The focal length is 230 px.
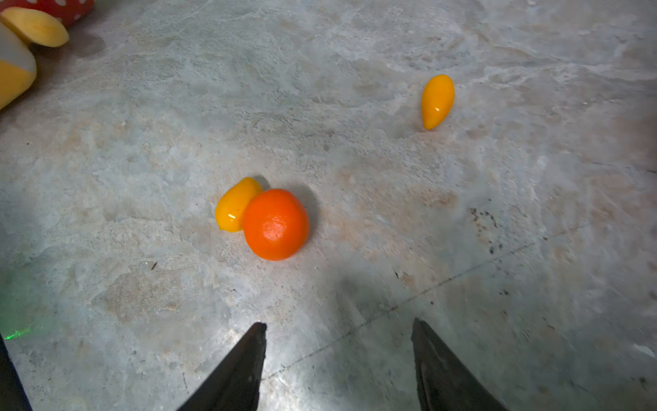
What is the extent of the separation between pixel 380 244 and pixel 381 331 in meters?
0.052

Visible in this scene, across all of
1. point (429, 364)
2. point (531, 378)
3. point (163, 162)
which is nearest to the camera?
point (429, 364)

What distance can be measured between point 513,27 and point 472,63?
60 millimetres

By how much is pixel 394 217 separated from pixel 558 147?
14.0 cm

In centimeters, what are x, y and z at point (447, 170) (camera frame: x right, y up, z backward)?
(8.7, 2.4, -17.8)

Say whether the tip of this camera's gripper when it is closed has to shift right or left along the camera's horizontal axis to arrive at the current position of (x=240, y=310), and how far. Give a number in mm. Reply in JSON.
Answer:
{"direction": "left", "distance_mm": 64}

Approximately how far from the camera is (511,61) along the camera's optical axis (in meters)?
0.206

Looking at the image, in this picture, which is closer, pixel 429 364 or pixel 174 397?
pixel 429 364

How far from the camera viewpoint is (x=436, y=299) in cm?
15.1

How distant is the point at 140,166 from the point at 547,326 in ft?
1.041

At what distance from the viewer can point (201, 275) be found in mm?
164

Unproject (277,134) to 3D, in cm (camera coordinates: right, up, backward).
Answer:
(-4.8, 5.5, -19.6)

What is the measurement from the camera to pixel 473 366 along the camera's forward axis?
13.9 centimetres

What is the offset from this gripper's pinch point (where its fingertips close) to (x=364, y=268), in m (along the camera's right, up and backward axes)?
(0.021, 0.009, -0.065)

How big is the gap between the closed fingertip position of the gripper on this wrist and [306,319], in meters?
0.064

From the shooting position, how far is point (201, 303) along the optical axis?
0.521ft

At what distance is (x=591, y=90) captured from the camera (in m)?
0.193

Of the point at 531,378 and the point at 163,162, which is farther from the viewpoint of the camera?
the point at 163,162

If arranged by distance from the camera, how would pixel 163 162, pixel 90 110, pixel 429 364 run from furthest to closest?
1. pixel 90 110
2. pixel 163 162
3. pixel 429 364

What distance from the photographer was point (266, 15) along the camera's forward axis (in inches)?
9.49

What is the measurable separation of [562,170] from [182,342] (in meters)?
0.293

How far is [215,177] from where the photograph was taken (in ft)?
0.615

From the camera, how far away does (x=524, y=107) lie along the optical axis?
7.52 inches

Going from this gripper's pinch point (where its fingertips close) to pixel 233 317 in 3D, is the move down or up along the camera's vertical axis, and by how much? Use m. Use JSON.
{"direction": "down", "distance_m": 0.021}

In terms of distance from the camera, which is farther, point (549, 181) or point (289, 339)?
point (549, 181)

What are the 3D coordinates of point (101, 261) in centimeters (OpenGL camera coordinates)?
(-17.3, -4.0, -17.1)

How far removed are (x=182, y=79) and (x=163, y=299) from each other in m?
0.186
